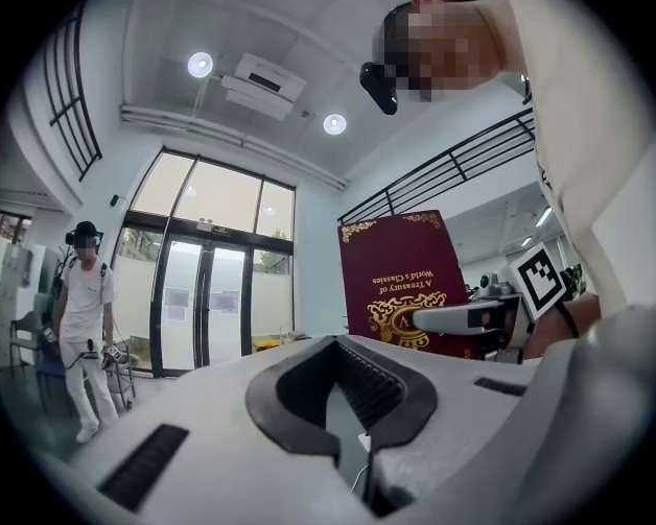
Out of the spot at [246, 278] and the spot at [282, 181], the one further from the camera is the spot at [282, 181].
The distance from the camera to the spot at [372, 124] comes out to 315 cm.
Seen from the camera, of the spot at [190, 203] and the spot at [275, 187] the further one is the spot at [275, 187].
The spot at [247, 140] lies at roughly 278 cm from the camera.
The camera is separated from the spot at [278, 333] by 301 cm.
